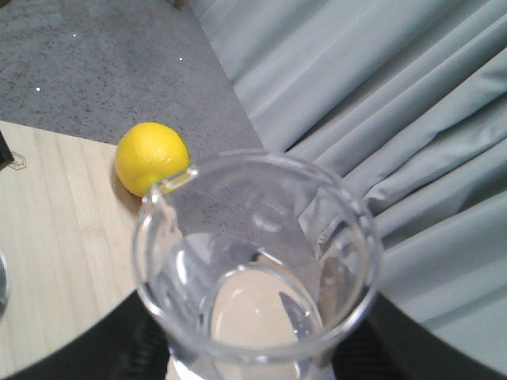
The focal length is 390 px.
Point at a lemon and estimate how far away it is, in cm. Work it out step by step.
Pixel: (152, 153)
Edges: (117, 174), (178, 135)
Apparent size = √((178 − 117)² + (174 − 135)²) = 72 px
Physical size ≈ 6.5 cm
Distance = focal length × physical size / apparent size = 390 × 6.5 / 72 = 35.2 cm
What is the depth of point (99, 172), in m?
0.35
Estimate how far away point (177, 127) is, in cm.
53.2
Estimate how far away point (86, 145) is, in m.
0.36
